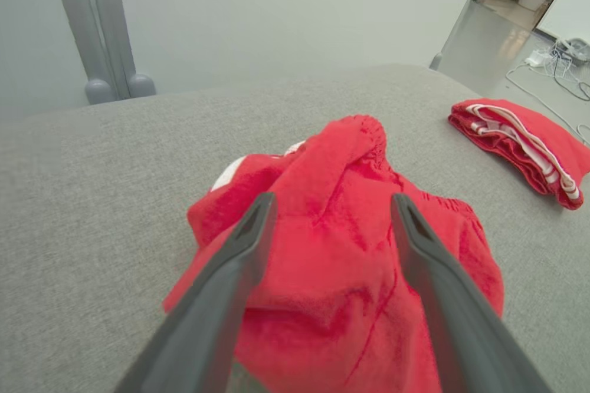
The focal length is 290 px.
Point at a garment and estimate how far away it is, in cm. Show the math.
Location: (507, 129)
Endpoints: (472, 99), (580, 182)
Span in pixels = √((580 − 472)² + (182 − 99)²) = 136 px
True span ≈ 15.2 cm
Depth = focal length × true span / span in pixels = 290 × 15.2 / 136 = 32.4 cm
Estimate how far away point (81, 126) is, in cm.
23.8
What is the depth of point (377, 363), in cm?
9.9
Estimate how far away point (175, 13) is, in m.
0.485
